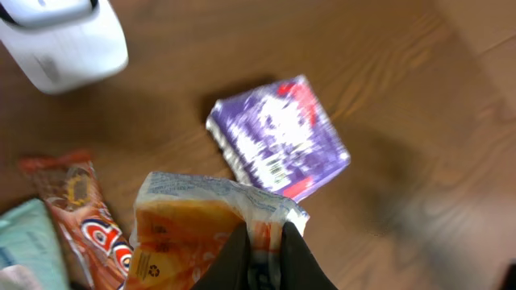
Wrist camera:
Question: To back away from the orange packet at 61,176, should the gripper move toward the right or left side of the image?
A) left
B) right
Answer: B) right

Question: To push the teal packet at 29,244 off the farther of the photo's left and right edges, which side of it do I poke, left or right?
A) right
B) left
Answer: B) left

